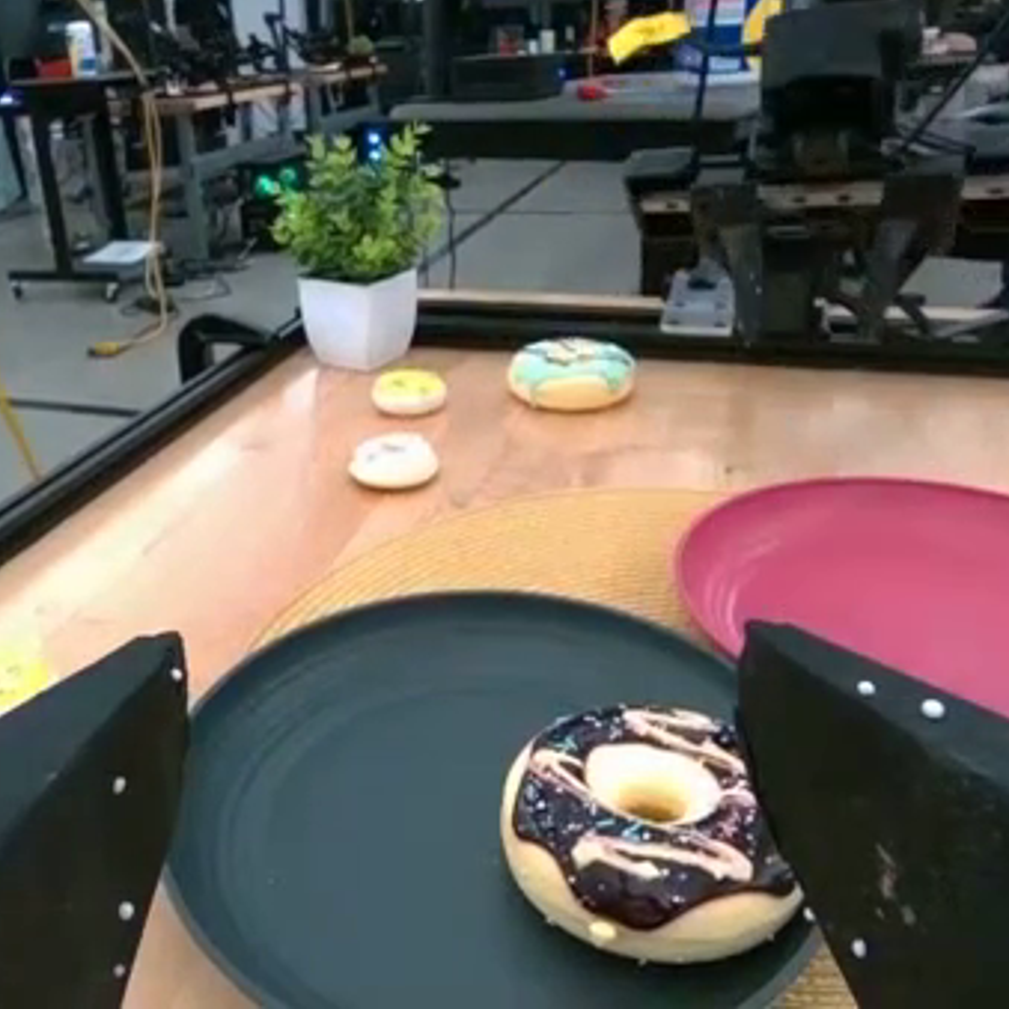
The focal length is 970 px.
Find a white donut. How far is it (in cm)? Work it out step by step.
Location: (394, 459)
Edges: (352, 461), (439, 461)
Size in pixels = 439 − 352 = 87 px
True size ≈ 4.9 cm
Distance = focal length × true size ÷ size in pixels = 970 × 4.9 ÷ 87 = 54.6 cm
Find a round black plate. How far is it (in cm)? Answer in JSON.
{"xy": [346, 894], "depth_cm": 26.9}
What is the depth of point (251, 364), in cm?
71.8
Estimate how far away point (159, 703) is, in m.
0.09
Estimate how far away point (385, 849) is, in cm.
28.5
